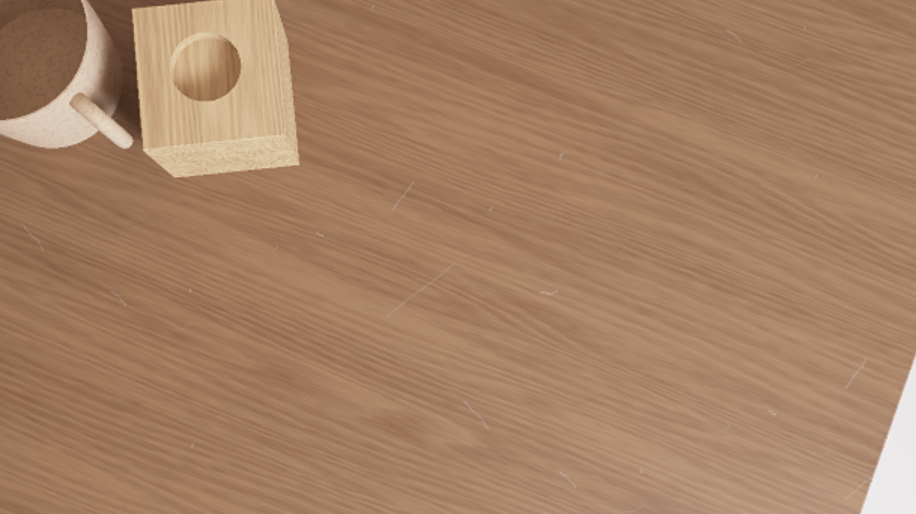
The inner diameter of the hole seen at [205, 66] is 3.9 centimetres.
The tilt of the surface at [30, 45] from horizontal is 0 deg.
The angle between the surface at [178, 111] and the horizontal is 0 deg.
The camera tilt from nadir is 8 deg.
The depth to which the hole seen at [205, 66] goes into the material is 0.9 centimetres.
